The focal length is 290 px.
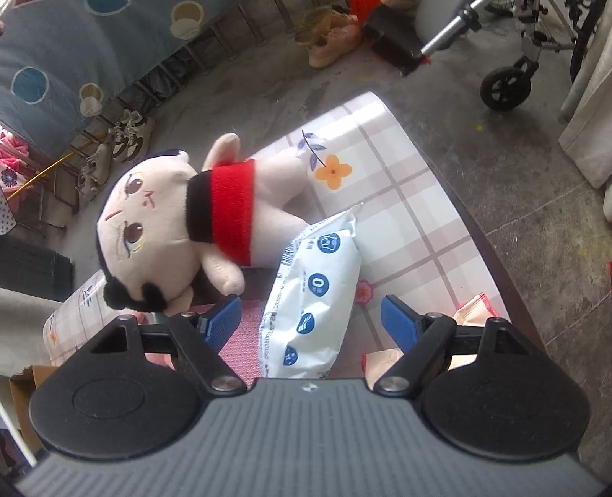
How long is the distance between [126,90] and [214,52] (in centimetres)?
47.7

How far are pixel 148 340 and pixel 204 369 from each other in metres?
0.032

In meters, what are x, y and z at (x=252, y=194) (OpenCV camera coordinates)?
(-0.046, -0.036, 0.228)

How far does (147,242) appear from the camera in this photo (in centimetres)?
19.8

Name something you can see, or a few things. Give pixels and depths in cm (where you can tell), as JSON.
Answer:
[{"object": "orange packet", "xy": [472, 306], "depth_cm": 17.8}, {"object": "white wipes pack", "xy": [318, 291]}]

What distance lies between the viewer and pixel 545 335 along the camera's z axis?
1.511ft

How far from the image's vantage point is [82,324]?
331 millimetres

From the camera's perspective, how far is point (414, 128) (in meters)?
0.727

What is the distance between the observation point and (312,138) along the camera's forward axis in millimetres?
281

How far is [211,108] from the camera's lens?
1036 mm

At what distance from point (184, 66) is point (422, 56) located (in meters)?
1.145

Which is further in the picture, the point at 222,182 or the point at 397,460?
the point at 222,182

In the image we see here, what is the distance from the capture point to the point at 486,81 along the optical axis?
578 millimetres

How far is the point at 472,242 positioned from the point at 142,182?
276 mm

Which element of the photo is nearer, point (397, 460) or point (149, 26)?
point (397, 460)

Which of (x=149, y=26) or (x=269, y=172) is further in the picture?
(x=149, y=26)

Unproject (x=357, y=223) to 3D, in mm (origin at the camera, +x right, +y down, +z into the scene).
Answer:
(42, -13, 243)

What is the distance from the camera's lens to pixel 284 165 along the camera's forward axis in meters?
0.250
